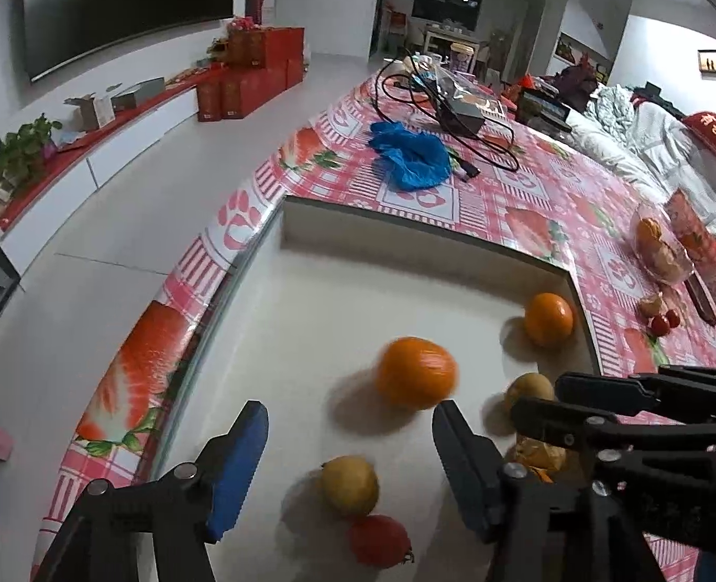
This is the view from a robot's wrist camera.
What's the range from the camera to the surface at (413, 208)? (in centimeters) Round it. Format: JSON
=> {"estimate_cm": 27}
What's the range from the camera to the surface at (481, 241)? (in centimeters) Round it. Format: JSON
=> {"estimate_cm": 20}
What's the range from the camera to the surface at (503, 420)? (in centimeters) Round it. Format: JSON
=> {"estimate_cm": 15}
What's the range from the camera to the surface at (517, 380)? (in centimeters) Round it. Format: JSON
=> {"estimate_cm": 15}
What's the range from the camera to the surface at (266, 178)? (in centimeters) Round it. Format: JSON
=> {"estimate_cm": 23}
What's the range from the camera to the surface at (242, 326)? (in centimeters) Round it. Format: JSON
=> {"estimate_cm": 17}
